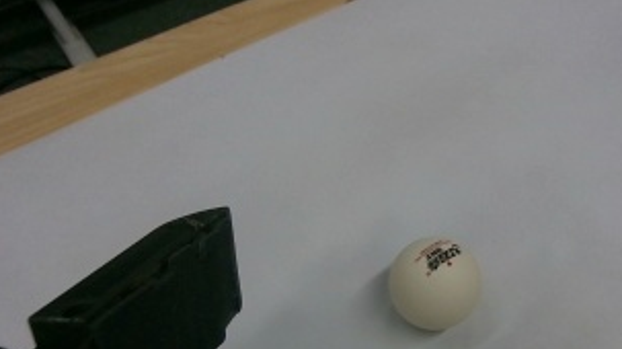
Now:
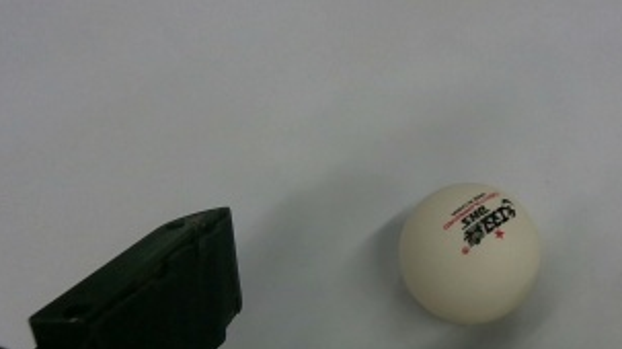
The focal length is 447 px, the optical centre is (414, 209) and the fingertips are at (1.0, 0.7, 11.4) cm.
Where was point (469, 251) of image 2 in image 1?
[430, 274]
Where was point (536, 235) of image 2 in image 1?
[476, 267]
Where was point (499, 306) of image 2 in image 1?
[455, 313]
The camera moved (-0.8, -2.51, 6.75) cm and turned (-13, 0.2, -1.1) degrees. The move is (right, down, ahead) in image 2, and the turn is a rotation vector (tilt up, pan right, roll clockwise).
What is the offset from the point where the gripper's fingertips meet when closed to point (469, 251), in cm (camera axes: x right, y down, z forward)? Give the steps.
Same point in image 1: (430, 274)
Lens distortion: small
Without the rotation = (430, 274) rotated by (13, -0.2, 1.1) degrees = (428, 172)
Shift in y = 172 − 251 = -79 px
Pixels from centre = 172 − 209 = -37 px
Depth = (focal length × move down − pixels from centre × move ahead) ÷ shift = (447 × (-2.51) − (-37) × 6.75) ÷ (-79) = (-1121.97 − (-249.75)) ÷ (-79) = -872.22 ÷ (-79) = 11.0 cm
Right of the camera = (x − centre x) × depth ÷ focal length = (469 − 414) × 11.0 ÷ 447 = 1.4 cm
Down from the camera = (y − centre y) × depth ÷ focal length = (251 − 209) × 11.0 ÷ 447 = 1.0 cm
From the fingertips = (right, down, depth) − fingertips = (1.4, 1.0, 11.0) − (1.0, 0.7, 11.4) = (0.4, 0.3, -0.4) cm
Between the fingers? yes
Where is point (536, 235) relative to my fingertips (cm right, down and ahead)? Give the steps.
Same point in image 1: (476, 267)
Lens distortion: small
Without the rotation = (476, 267) rotated by (13, -0.2, 1.1) degrees = (474, 166)
Shift in y = 166 − 235 = -69 px
Pixels from centre = 166 − 209 = -43 px
Depth = (focal length × move down − pixels from centre × move ahead) ÷ shift = (447 × (-2.51) − (-43) × 6.75) ÷ (-69) = (-1121.97 − (-290.25)) ÷ (-69) = -831.72 ÷ (-69) = 12.1 cm
Right of the camera = (x − centre x) × depth ÷ focal length = (536 − 414) × 12.1 ÷ 447 = 3.3 cm
Down from the camera = (y − centre y) × depth ÷ focal length = (235 − 209) × 12.1 ÷ 447 = 0.7 cm
From the fingertips = (right, down, depth) − fingertips = (3.3, 0.7, 12.1) − (1.0, 0.7, 11.4) = (2.3, 0.0, 0.7) cm
Between the fingers? maybe
